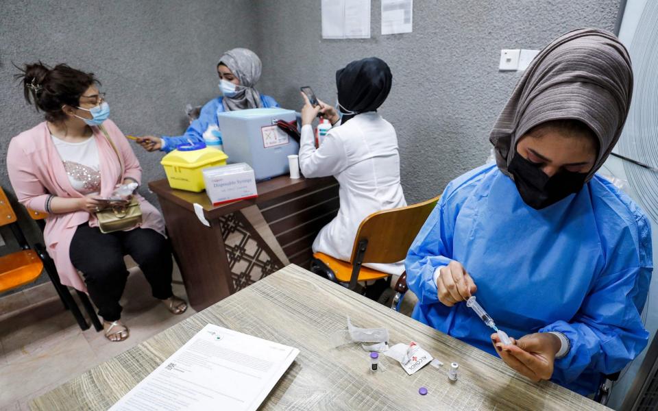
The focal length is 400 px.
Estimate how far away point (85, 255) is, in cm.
188.3
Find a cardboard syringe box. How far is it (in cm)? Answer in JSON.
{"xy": [229, 183], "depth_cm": 159.0}
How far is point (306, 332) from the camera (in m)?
1.003
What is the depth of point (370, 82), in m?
1.725
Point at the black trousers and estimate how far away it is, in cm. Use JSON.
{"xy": [113, 266], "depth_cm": 190.5}
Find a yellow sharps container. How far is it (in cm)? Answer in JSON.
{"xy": [190, 165], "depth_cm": 165.7}
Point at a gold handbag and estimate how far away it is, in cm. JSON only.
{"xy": [119, 212], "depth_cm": 196.2}
